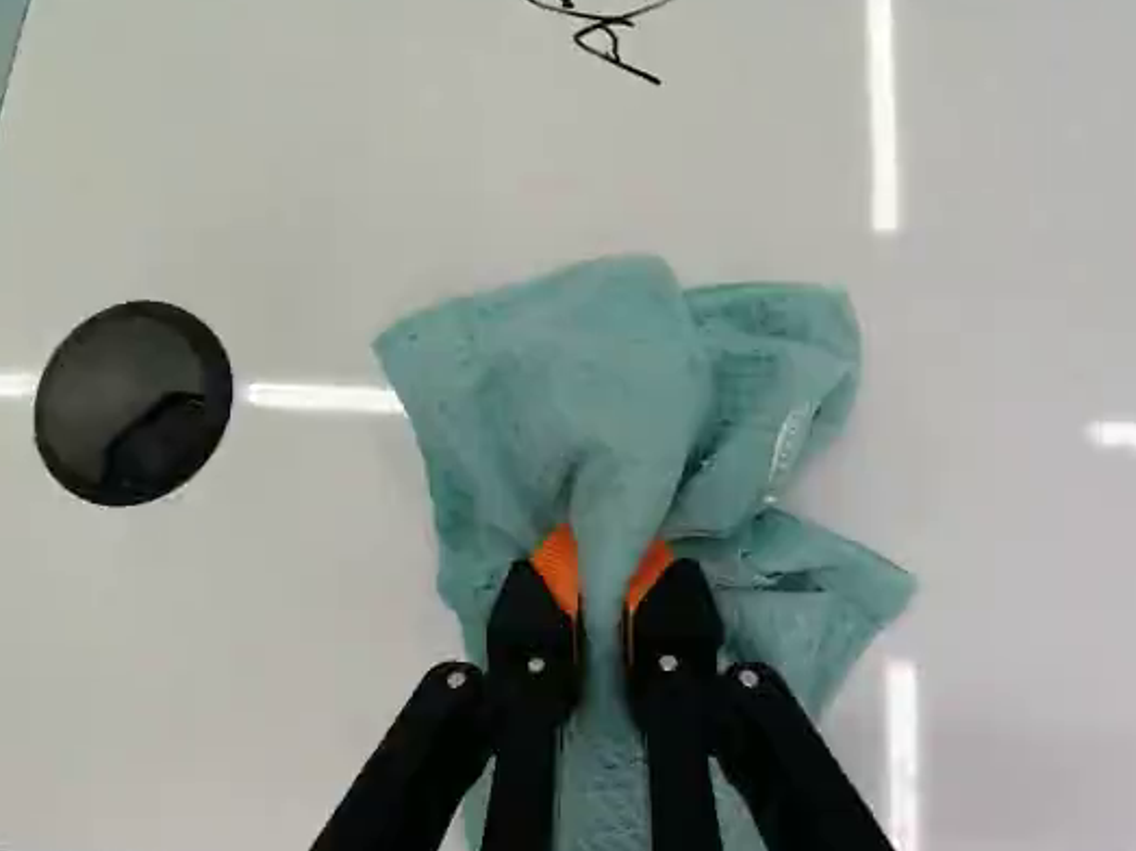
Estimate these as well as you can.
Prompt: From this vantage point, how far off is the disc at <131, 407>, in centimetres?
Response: Depth: 22.1 cm.

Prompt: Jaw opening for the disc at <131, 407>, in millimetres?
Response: Around 90 mm across.

